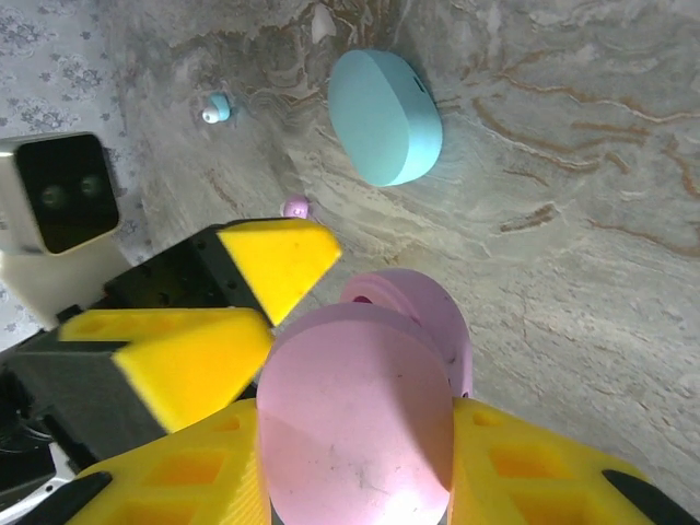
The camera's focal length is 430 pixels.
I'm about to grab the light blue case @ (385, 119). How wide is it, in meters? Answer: about 0.043 m
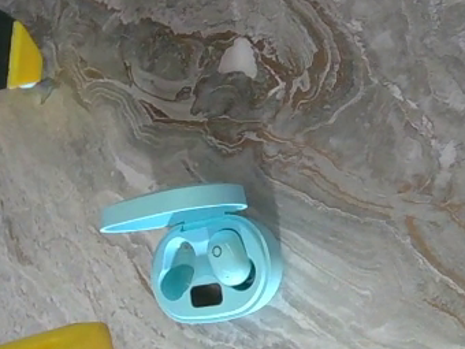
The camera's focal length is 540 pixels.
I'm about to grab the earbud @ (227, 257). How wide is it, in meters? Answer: about 0.015 m
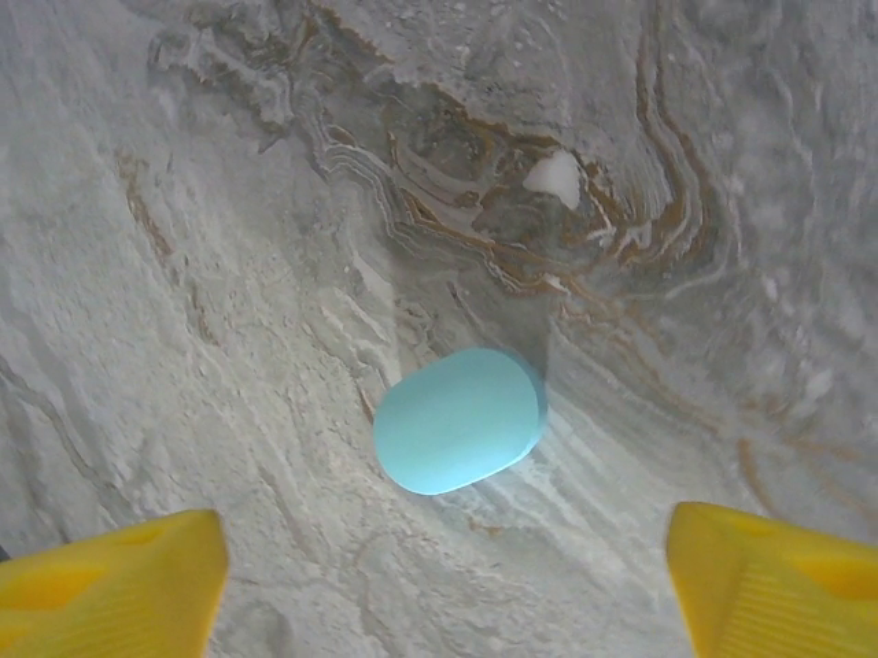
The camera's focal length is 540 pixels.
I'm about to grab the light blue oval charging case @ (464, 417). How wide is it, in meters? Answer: about 0.042 m
